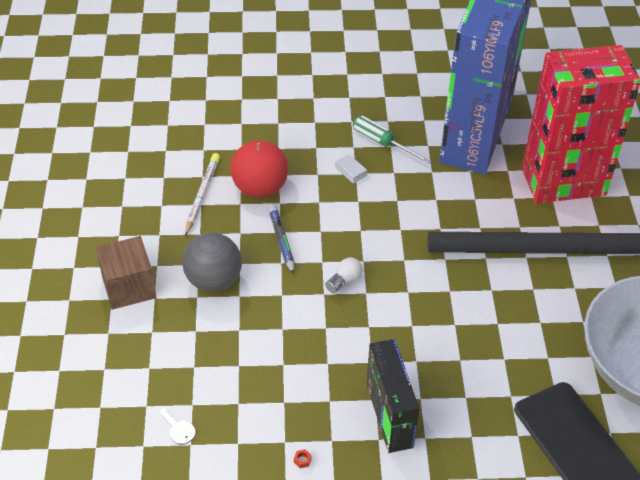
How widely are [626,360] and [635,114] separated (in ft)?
1.34

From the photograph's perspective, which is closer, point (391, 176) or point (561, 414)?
point (561, 414)

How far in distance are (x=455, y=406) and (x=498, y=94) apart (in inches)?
14.66

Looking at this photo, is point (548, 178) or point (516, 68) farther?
point (516, 68)

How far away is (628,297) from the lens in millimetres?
1204

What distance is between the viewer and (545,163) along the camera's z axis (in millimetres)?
1297

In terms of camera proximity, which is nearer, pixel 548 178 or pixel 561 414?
pixel 561 414

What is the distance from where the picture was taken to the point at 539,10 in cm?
160.7

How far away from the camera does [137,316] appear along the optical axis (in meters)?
1.23

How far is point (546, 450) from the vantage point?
1.11m

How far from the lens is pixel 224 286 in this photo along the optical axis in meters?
1.23

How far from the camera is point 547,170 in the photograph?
4.288ft

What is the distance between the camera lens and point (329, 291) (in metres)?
1.25

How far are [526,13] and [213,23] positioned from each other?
0.47 metres

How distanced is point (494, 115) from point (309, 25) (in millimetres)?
383

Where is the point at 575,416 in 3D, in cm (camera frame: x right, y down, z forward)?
(26.4, 18.2, 113.9)

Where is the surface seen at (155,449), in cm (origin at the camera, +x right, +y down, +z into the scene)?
(-16.6, 21.2, 111.7)
